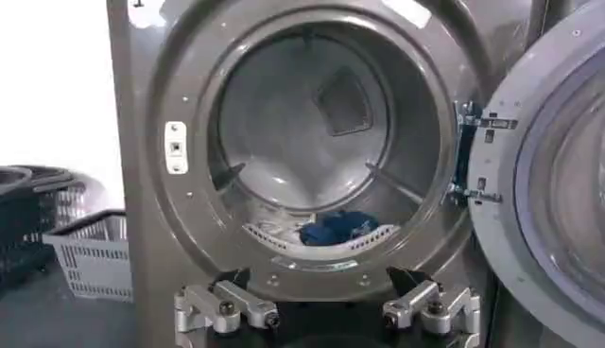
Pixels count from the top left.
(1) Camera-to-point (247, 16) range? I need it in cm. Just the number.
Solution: 20.1
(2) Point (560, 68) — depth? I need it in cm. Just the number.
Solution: 17.1
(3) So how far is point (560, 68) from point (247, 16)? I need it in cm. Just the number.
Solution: 18.6
